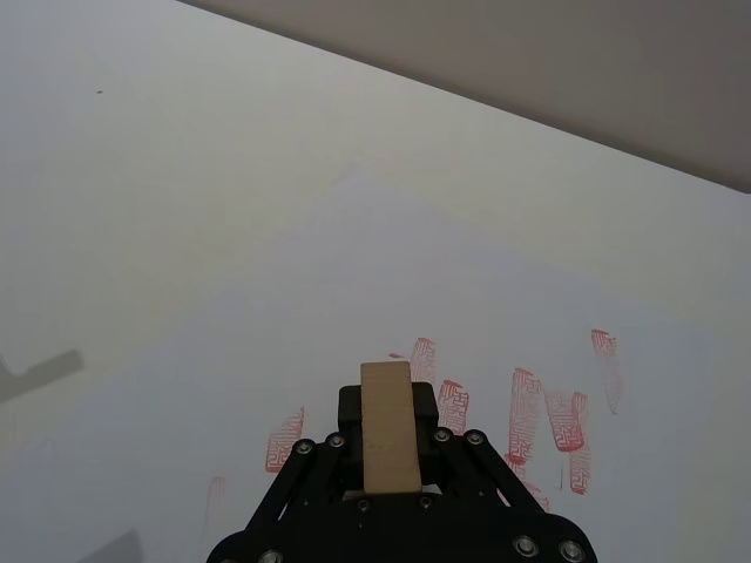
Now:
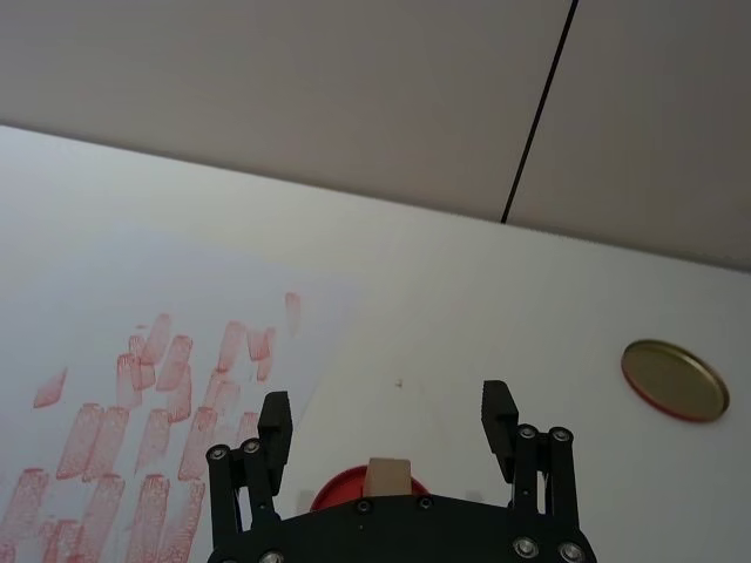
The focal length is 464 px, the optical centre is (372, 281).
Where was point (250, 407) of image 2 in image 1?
hidden
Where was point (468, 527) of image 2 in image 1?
on the gripper
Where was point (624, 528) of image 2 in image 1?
out of view
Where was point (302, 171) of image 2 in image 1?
[589, 120]
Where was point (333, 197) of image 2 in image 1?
[644, 170]
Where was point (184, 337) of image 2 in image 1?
[455, 385]
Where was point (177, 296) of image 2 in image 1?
[439, 310]
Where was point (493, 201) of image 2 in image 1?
out of view
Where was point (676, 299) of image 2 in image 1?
out of view
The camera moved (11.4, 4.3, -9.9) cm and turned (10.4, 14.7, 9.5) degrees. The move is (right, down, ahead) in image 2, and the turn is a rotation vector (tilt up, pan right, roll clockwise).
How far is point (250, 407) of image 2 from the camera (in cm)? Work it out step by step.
In image 1: hidden, so can't triangulate
Estimated depth ~ 26.1 cm
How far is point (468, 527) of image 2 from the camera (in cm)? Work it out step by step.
In image 1: it moves with the camera, so can't triangulate
Estimated depth ~ 10.1 cm
